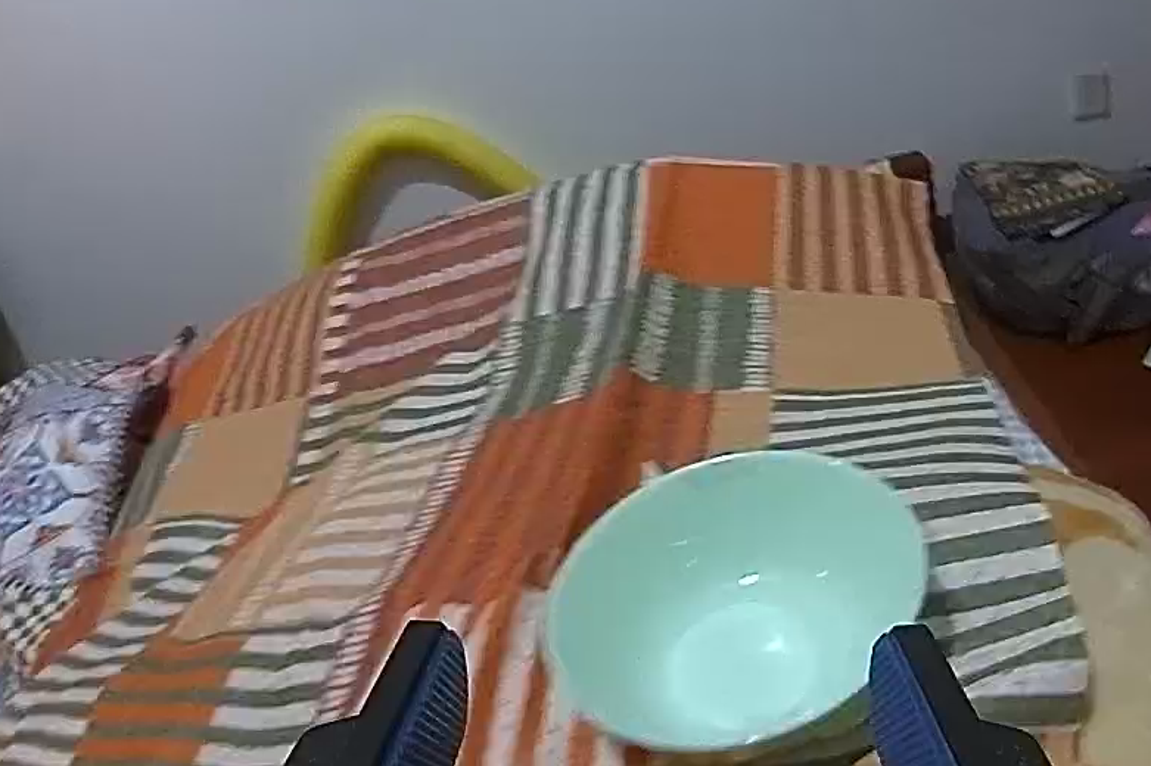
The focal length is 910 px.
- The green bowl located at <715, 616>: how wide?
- 14.5 cm.
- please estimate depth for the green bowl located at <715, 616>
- 38.1 cm.
